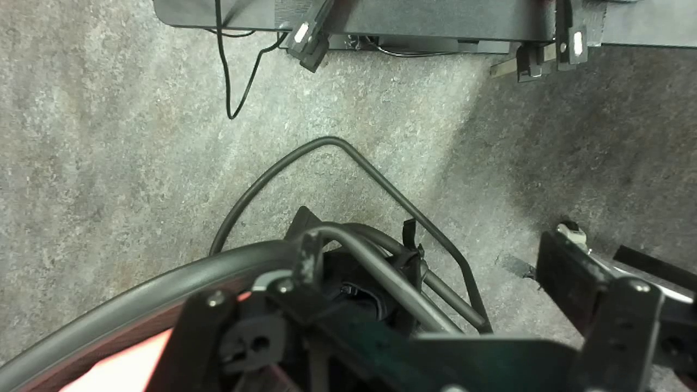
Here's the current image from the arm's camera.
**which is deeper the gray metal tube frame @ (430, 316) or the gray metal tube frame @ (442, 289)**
The gray metal tube frame @ (442, 289) is more distant.

